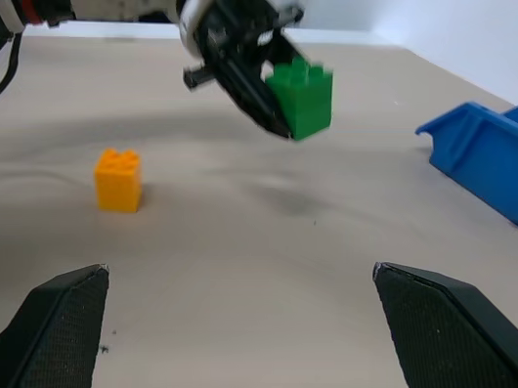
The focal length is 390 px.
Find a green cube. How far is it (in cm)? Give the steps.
Position in the image: (300, 83)
Edge pixels: (292, 63), (324, 128)
Apparent size = sqrt((324 - 292)^2 + (128 - 63)^2) = 72 px
True size: about 5.3 cm
Distance = focal length * true size / apparent size = 390 * 5.3 / 72 = 28.7 cm
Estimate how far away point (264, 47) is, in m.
0.30
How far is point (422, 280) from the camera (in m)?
0.08
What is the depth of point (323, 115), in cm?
28.8
